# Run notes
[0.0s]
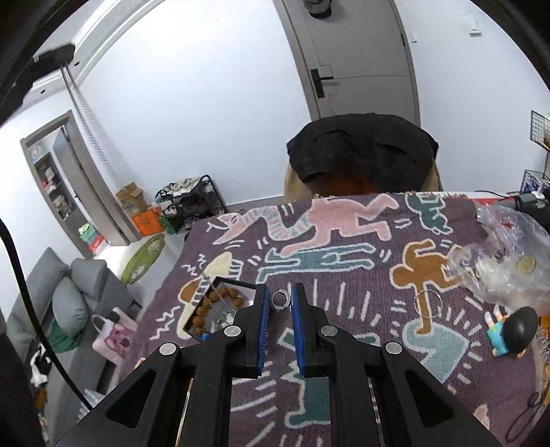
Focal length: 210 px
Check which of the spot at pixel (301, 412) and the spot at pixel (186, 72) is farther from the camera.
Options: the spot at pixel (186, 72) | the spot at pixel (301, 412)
the spot at pixel (186, 72)
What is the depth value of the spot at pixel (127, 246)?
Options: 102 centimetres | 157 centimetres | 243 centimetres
243 centimetres
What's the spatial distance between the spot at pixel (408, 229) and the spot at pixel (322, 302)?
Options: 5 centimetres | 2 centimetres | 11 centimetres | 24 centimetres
24 centimetres
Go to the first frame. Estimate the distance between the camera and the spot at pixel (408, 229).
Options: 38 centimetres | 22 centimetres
38 centimetres
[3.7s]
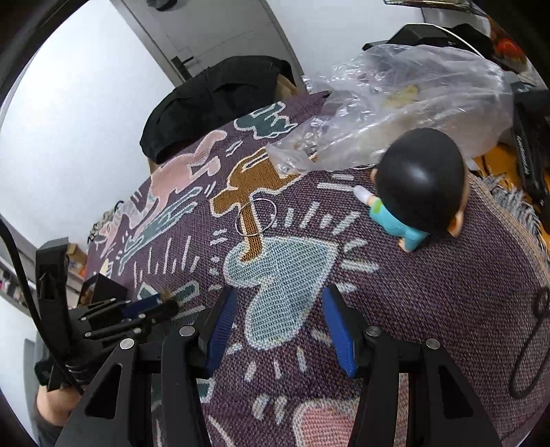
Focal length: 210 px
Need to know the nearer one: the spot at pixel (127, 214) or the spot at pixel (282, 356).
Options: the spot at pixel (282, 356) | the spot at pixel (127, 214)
the spot at pixel (282, 356)
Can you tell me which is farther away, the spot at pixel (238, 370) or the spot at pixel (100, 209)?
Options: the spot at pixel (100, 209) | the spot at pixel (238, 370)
the spot at pixel (100, 209)
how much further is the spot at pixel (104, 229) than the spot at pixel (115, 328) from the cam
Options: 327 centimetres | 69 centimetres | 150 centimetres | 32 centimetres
32 centimetres
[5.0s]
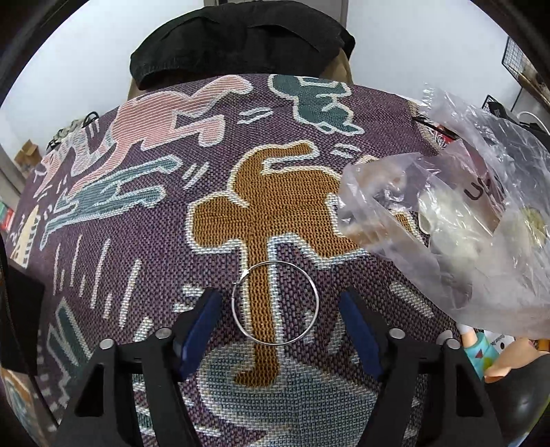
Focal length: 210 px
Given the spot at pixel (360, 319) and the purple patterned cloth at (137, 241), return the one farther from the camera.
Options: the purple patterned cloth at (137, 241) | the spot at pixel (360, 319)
the purple patterned cloth at (137, 241)
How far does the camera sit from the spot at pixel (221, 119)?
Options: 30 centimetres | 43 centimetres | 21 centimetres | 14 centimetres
21 centimetres
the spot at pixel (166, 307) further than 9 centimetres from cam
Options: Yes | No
Yes
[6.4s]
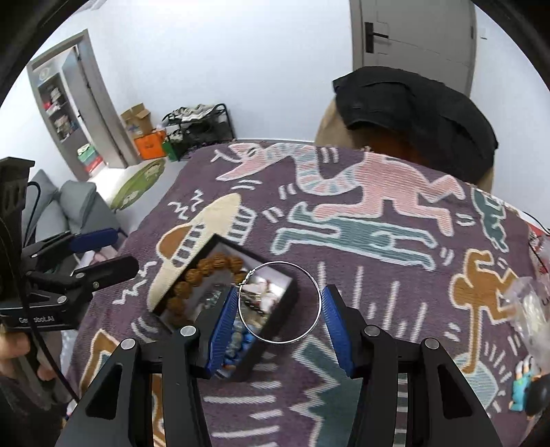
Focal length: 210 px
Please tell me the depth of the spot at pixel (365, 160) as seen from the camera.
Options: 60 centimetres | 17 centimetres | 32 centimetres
32 centimetres
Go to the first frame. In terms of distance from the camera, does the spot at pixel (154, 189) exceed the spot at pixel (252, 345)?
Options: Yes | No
Yes
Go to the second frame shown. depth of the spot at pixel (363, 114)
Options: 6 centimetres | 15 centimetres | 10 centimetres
15 centimetres
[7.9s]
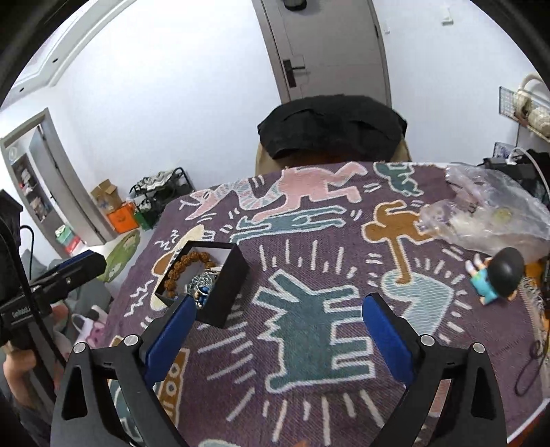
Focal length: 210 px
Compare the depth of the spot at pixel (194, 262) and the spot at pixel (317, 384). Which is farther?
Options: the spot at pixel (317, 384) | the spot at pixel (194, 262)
the spot at pixel (194, 262)
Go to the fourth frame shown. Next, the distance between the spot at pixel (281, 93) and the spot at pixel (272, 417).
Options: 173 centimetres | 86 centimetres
173 centimetres
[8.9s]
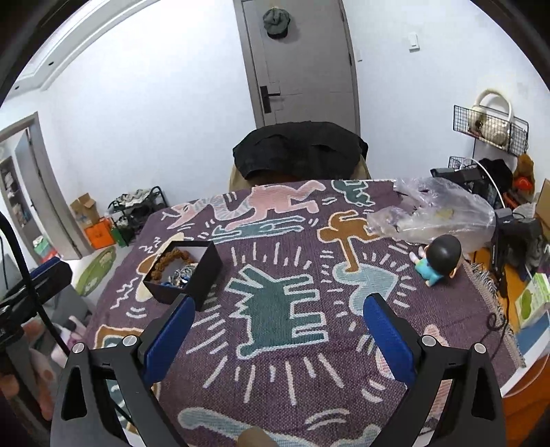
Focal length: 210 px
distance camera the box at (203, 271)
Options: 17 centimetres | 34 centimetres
34 centimetres
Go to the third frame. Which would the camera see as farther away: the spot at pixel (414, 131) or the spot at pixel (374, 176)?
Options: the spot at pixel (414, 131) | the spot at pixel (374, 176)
the spot at pixel (414, 131)
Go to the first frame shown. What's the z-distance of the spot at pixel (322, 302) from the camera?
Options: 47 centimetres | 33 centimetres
33 centimetres
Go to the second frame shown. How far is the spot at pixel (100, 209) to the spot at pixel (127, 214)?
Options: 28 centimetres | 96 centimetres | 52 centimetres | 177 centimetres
177 centimetres
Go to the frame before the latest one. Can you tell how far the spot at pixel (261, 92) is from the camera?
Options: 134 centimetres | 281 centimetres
134 centimetres
